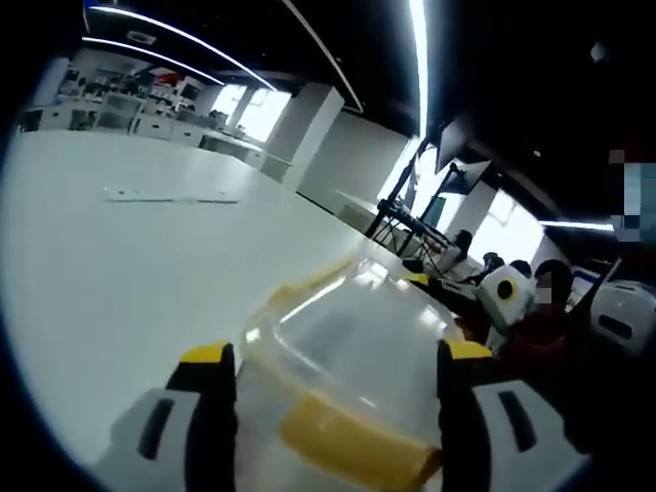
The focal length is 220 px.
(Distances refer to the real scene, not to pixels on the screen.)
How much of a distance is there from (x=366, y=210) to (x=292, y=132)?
2.848m

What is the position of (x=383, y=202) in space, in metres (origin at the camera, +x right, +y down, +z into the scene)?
(0.237, -0.199, 0.977)

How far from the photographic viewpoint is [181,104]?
309.9 centimetres

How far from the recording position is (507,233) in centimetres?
379.2

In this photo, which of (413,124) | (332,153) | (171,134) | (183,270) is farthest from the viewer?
(332,153)

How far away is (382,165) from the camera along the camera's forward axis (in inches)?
180.17

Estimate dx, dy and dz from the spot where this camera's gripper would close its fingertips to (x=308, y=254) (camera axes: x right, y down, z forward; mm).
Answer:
(-42, -34, 260)

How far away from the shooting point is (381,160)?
14.995 feet

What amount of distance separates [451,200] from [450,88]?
271.9cm

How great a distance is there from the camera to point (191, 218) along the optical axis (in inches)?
10.93

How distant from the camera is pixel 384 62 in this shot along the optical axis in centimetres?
233.2

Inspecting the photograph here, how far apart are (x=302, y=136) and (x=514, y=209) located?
195.93 inches

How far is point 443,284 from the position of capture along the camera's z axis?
25.0 centimetres

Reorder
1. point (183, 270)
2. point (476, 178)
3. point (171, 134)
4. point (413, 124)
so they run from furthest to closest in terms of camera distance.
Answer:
point (413, 124) > point (171, 134) > point (476, 178) > point (183, 270)

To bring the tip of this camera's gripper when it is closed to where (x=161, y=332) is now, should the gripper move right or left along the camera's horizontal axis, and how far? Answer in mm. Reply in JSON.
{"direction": "left", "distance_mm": 125}

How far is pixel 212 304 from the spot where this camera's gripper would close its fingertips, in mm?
118

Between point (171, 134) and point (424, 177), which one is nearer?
point (171, 134)

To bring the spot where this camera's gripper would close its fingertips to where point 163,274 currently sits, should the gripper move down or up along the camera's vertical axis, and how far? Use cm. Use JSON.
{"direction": "up", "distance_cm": 2.2}

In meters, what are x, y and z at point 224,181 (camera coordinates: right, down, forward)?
(-0.298, -0.175, 0.528)

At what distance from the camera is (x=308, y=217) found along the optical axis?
2.022 feet

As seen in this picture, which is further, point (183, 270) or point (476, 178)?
point (476, 178)

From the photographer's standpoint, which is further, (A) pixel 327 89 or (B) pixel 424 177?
(B) pixel 424 177

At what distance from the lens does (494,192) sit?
388.1 cm

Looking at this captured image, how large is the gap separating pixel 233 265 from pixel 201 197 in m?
0.218

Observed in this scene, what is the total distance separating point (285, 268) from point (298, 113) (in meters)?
4.544

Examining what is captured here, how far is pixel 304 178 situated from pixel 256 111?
2.572 m

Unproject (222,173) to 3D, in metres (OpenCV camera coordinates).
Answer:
(-0.349, -0.227, 0.599)
